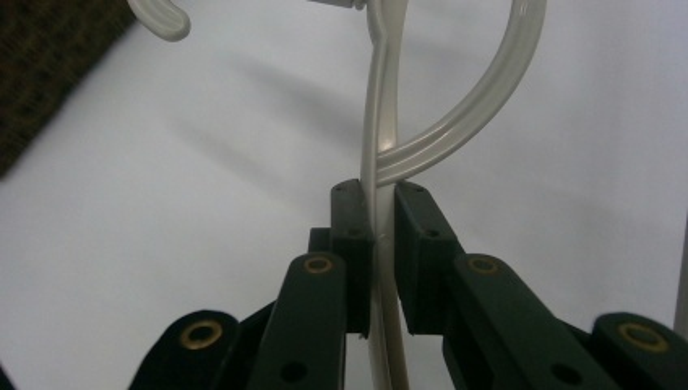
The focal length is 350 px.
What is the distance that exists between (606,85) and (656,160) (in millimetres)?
40

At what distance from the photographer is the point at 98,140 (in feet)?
0.768

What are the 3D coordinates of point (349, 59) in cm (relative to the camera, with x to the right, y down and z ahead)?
(0.4, -7.7, 20.2)

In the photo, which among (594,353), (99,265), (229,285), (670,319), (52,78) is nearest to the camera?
(594,353)

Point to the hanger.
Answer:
(477,98)

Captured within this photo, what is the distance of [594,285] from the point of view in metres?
0.142

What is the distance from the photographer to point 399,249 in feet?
0.280

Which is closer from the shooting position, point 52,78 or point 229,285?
point 229,285

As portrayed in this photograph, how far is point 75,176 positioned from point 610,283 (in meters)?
0.301

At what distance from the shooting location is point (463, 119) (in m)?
0.090

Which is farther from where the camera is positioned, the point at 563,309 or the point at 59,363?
the point at 59,363

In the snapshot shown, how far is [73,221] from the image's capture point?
220 mm

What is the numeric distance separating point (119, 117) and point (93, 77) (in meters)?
0.047

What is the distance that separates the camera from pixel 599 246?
0.146 metres

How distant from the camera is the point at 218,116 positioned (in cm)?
21.4

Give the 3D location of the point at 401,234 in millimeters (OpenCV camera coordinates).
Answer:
(14, 10, 84)

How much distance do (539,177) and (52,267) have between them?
0.911ft

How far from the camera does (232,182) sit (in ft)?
0.653
